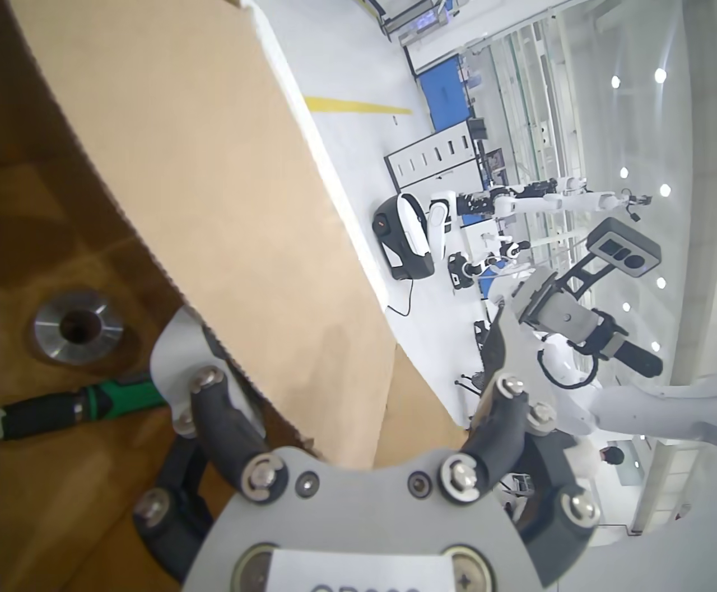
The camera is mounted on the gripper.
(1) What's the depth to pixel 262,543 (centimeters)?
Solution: 5.1 cm
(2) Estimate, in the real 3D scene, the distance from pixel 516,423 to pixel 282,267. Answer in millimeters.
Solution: 112 mm
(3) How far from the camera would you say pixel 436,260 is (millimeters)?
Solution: 2194 mm
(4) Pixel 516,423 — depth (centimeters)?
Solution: 7.4 cm
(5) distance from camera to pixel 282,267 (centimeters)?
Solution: 13.0 cm
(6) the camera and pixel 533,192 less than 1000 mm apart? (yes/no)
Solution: no
